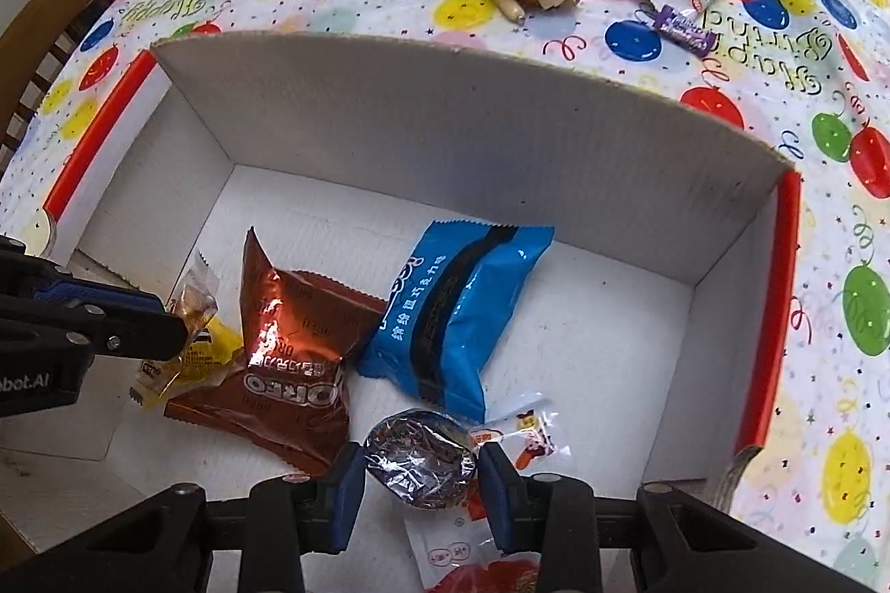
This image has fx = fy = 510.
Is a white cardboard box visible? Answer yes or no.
yes
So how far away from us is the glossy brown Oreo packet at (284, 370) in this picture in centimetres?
19.2
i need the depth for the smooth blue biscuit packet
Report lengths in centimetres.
19.9
